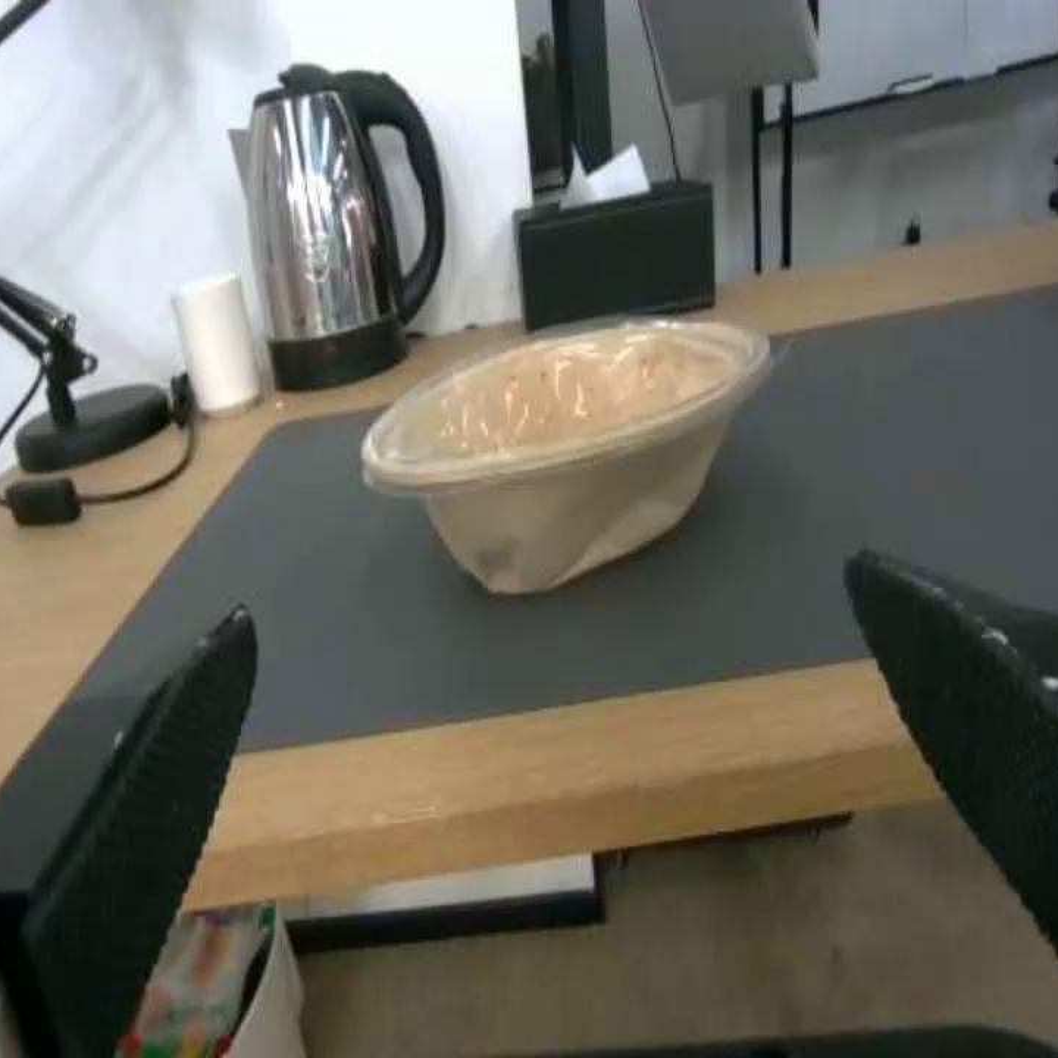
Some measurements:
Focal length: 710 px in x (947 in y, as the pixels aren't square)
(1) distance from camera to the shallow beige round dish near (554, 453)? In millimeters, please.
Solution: Its depth is about 279 millimeters.
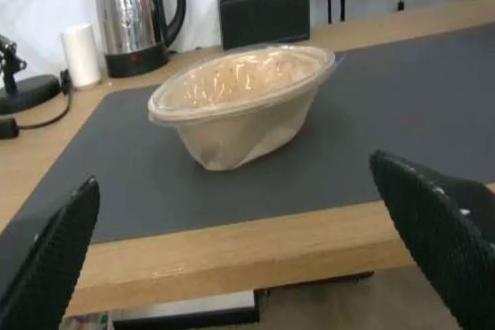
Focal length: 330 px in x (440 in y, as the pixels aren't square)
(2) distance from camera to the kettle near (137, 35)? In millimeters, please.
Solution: Its depth is about 712 millimeters.
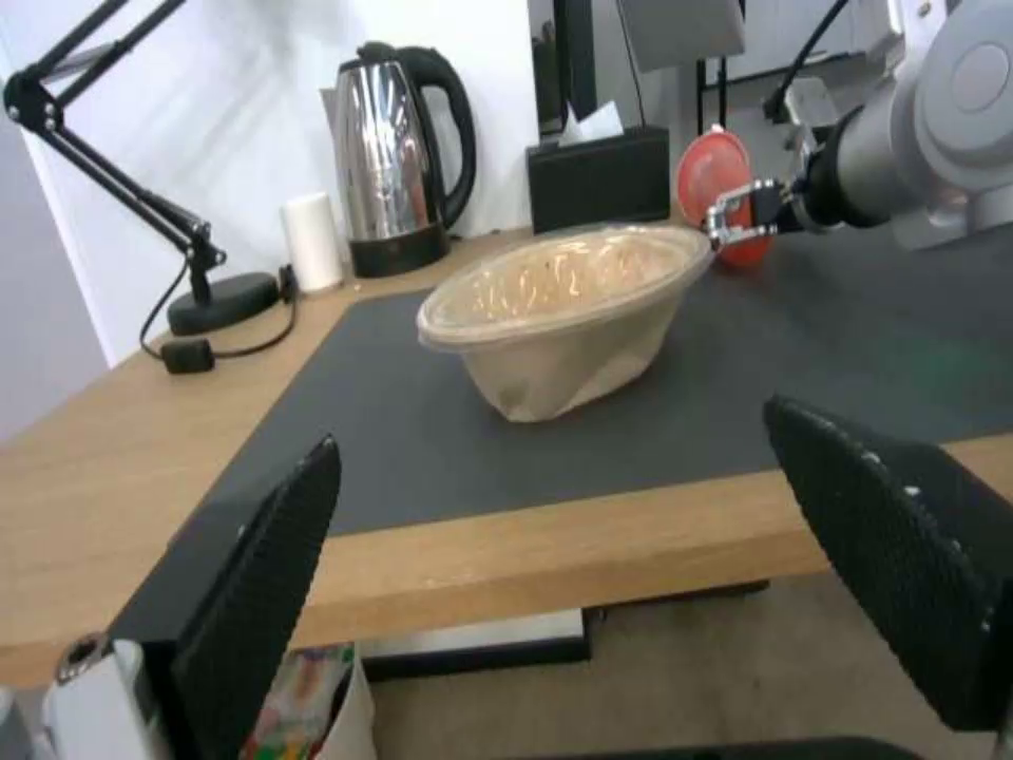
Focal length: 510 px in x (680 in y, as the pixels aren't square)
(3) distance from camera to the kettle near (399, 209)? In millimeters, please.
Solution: Its depth is about 710 millimeters.
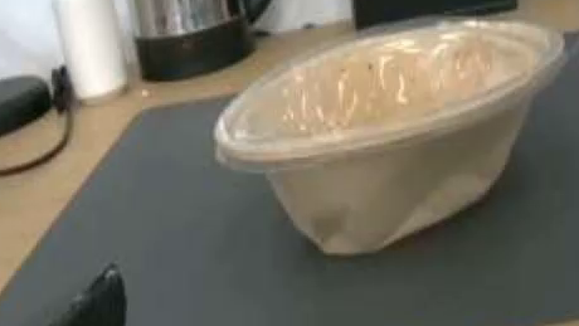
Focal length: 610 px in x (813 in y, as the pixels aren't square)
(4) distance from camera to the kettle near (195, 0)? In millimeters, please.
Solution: Its depth is about 712 millimeters.
